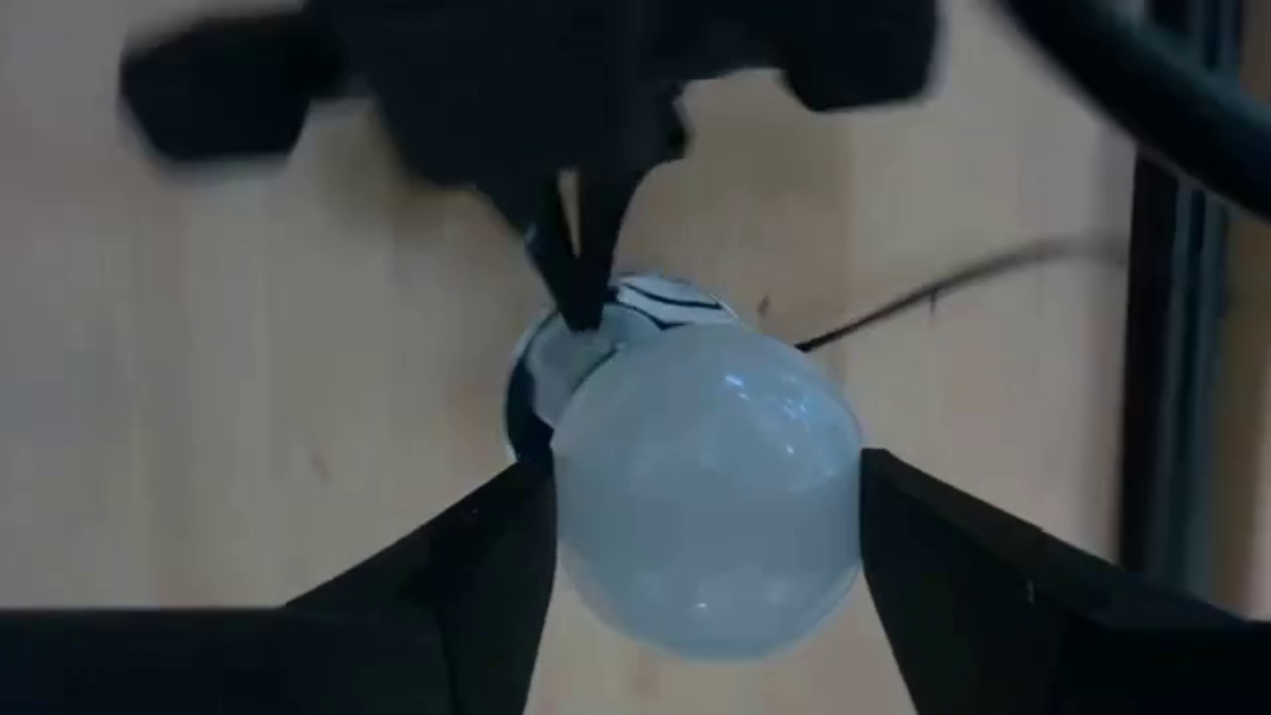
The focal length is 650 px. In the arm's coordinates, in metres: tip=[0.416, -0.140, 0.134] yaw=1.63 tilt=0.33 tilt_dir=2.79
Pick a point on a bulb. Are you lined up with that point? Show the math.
Bulb: pixel (706, 487)
Going straight down, the gripper lands at: (703, 470)
Error right in the picture ≈ -0.002 m
Error up in the picture ≈ -0.001 m
Picture right, in the arm's axes = (cos(yaw), sin(yaw)) = (cos(1.63), sin(1.63)) = (-0.059, 0.998)
Picture up, in the arm's axes = (-sin(yaw), cos(yaw)) = (-0.998, -0.059)
Move = error right × picture right + error up × picture up = -0.002 × (-0.059, 0.998) + (-0.001) × (-0.998, -0.059) = (0.001, -0.002) m
Target = tip + move = (0.416, -0.140) + (0.001, -0.002) = (0.417, -0.142) m
Distance to move = √(0.001² + (-0.002)²) = 0.002 m
Lined up (within 0.02 m)? 0.002 < 0.02, so yes
